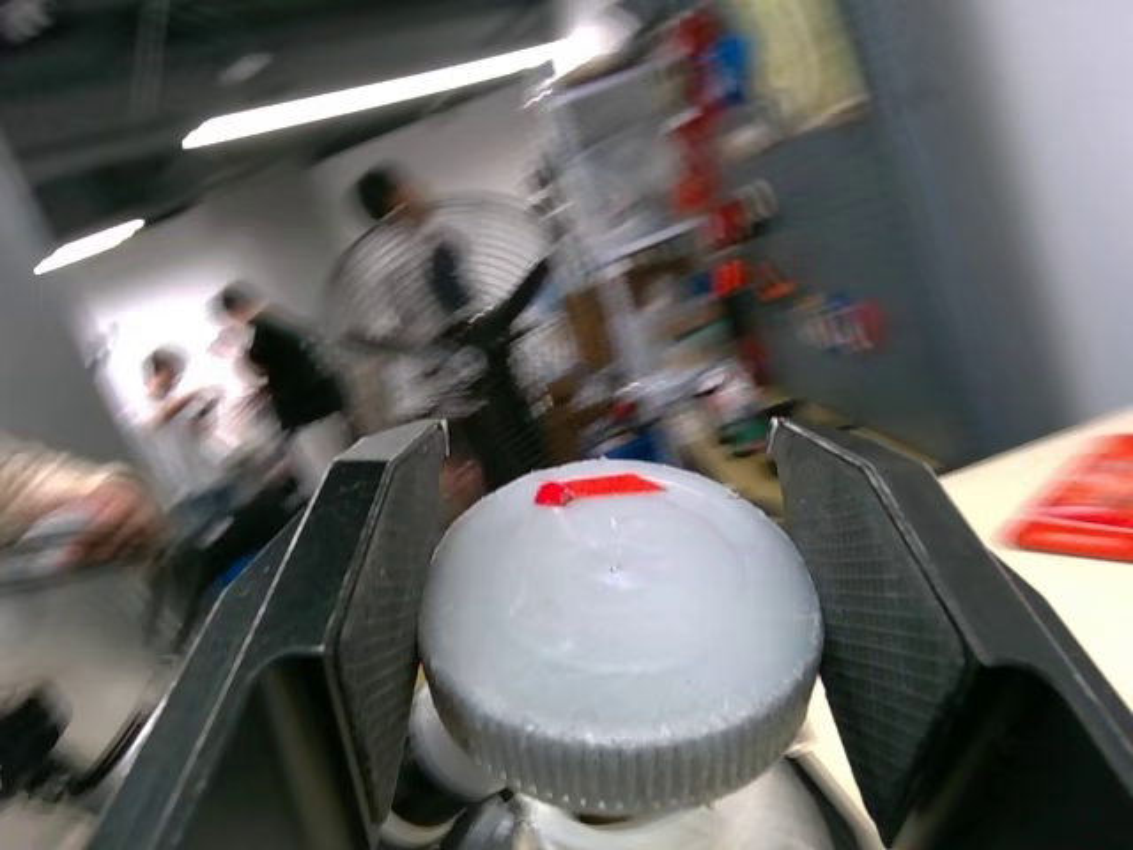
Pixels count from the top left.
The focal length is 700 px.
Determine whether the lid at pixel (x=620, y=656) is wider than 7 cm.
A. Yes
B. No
B. No
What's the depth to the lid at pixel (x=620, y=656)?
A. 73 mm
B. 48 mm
A. 73 mm
